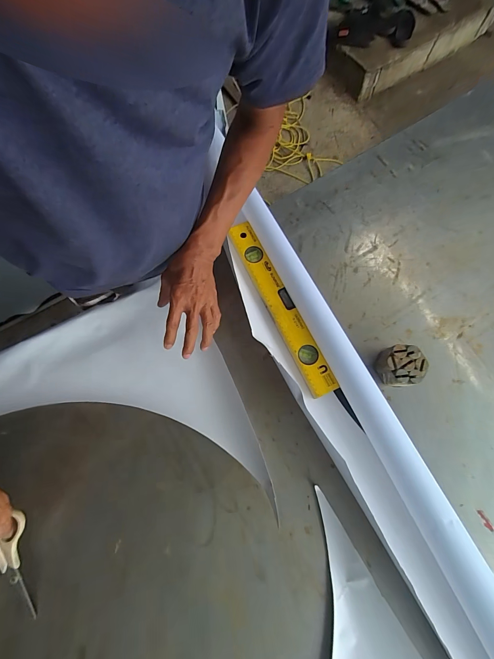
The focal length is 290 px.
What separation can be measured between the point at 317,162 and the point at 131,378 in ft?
5.048

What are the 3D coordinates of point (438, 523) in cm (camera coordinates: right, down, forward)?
(29.9, 30.4, 45.8)

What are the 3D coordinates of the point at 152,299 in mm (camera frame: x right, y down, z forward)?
(-184, -59, 574)

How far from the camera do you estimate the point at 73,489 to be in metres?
0.498

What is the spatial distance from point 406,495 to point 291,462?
19.0 cm

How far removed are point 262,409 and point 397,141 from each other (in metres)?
0.725

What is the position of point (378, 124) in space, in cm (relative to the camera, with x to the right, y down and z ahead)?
(74.5, -116.4, 166.7)

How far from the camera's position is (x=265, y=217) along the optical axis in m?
0.616

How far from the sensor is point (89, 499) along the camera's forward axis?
1.620ft

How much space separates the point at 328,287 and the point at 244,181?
0.273 m

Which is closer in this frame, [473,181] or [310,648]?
[310,648]

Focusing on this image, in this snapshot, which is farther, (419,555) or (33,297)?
(33,297)

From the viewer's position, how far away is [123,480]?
51.0cm

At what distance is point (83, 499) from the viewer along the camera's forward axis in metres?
0.494

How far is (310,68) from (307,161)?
1421 millimetres

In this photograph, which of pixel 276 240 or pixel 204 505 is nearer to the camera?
pixel 204 505

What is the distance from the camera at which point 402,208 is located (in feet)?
2.197

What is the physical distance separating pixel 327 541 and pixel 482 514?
0.271 meters

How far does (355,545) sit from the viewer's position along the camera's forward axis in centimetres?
47.5

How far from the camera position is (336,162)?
1637 mm

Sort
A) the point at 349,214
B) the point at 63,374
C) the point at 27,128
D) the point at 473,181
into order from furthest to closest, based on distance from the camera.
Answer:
the point at 473,181 > the point at 349,214 > the point at 63,374 > the point at 27,128

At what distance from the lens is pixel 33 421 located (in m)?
0.529

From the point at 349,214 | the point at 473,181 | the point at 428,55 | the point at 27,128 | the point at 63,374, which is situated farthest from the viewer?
the point at 428,55
